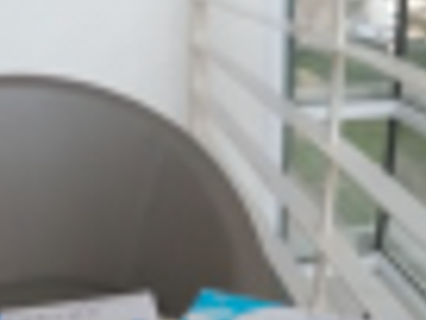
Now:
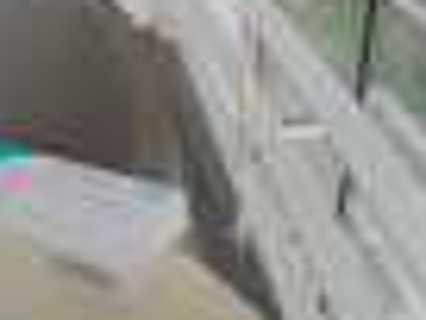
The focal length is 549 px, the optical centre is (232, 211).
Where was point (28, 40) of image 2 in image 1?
[114, 182]
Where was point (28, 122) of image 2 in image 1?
[111, 264]
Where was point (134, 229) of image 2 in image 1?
out of view
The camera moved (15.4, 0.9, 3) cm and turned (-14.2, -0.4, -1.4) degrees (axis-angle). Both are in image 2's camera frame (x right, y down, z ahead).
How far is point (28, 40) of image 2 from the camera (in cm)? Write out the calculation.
Same point in image 1: (114, 182)
Lens distortion: too large to triangulate
Estimated depth ≈ 85.1 cm
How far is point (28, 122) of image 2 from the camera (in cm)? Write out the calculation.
Same point in image 1: (111, 264)
Lens distortion: too large to triangulate
Estimated depth ≈ 90.8 cm
